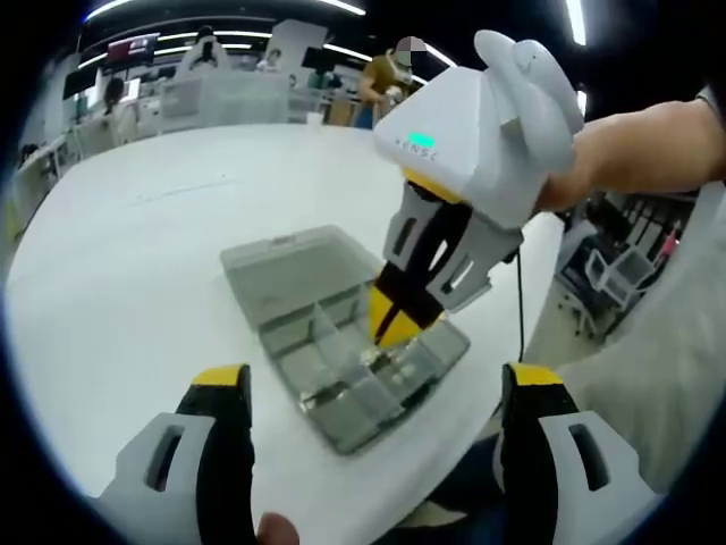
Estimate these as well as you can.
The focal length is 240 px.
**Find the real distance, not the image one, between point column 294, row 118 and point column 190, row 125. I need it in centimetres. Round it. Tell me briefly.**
Around 198 cm, point to point.

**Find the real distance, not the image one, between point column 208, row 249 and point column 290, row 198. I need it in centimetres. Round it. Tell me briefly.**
Around 20 cm, point to point.

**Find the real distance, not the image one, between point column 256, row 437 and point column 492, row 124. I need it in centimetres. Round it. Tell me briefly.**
Around 24 cm, point to point.

